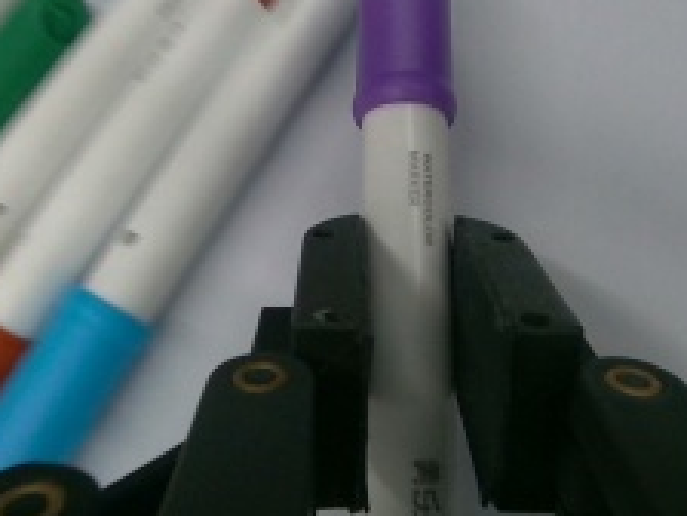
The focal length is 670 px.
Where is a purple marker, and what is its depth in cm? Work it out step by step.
Position in the image: (406, 84)
Opposite edges: (370, 235), (447, 234)
Size in pixels = √((447 − 370)² + (235 − 234)²) = 77 px
Physical size ≈ 1.1 cm
Depth = focal length × physical size ÷ size in pixels = 670 × 1.1 ÷ 77 = 9.6 cm
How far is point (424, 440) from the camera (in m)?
0.085
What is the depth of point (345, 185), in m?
0.139
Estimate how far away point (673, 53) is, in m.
0.143
